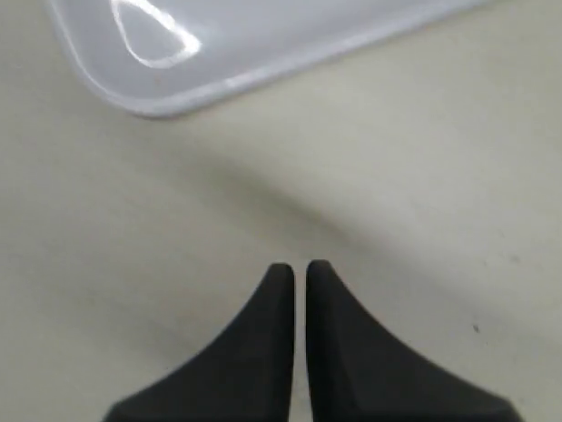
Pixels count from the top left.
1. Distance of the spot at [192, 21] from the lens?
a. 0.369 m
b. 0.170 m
b. 0.170 m
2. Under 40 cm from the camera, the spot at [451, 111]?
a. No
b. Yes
b. Yes
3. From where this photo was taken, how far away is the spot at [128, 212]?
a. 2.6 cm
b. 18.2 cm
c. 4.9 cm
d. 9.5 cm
b. 18.2 cm
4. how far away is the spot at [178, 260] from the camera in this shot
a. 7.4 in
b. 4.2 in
a. 7.4 in
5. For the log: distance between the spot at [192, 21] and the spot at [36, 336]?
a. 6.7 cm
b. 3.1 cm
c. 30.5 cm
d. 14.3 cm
d. 14.3 cm
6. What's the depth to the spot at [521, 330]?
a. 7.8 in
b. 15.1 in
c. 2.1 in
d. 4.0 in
a. 7.8 in
